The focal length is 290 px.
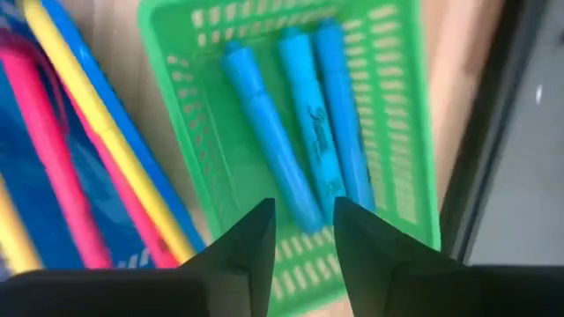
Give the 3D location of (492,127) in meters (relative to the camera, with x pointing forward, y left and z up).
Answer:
(0.197, -0.147, 0.023)

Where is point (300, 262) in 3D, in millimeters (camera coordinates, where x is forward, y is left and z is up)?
(169, -11, -61)

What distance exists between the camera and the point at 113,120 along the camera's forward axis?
0.379ft

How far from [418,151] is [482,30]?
124 millimetres

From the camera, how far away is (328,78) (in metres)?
0.160

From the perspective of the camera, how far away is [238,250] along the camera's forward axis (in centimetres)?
6.4

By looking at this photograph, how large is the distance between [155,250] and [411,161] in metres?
0.134

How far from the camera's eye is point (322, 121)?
163 millimetres

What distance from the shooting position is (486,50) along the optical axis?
202mm

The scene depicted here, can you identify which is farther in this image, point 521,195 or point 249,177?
point 521,195

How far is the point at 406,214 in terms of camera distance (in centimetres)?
17.0

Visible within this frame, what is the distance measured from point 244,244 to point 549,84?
0.275 meters

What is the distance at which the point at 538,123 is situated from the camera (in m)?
0.224

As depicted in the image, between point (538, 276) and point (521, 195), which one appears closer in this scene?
point (538, 276)

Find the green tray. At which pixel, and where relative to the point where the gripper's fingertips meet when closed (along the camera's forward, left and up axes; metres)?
(387,105), offset (0.043, -0.046, 0.048)

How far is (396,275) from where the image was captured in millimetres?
62

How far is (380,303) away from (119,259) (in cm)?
15.4

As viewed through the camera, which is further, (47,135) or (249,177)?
(249,177)
